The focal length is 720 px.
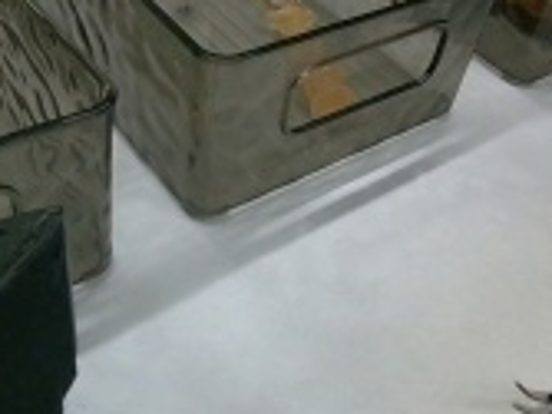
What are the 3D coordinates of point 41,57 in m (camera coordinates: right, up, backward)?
(-0.079, 0.050, -0.241)

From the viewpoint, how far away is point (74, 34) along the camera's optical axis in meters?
0.307

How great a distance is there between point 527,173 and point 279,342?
0.151 metres

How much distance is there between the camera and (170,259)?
0.264 meters

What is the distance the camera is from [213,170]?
260mm

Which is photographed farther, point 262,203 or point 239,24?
point 239,24

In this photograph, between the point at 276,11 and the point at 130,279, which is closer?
the point at 130,279

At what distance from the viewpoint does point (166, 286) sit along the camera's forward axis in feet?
0.839

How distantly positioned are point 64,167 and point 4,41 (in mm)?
86

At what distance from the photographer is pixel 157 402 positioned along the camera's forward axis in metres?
0.224

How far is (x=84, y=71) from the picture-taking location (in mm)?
215

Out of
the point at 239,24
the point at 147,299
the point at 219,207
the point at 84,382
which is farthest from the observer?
the point at 239,24

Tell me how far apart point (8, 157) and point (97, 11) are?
10.7 cm

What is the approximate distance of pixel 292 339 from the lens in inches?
9.72

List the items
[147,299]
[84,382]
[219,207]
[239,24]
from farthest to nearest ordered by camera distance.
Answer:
[239,24] → [219,207] → [147,299] → [84,382]

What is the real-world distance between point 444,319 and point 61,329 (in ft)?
0.633

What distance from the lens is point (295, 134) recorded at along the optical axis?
10.83 inches

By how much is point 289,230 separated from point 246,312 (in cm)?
4.3

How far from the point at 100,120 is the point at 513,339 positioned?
0.536 feet

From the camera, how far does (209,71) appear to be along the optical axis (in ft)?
0.744

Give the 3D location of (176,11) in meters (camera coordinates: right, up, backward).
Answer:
(-0.052, 0.102, -0.374)

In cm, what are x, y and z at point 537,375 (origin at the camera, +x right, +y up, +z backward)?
(9.1, -5.9, -24.9)

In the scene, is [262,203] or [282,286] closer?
[282,286]
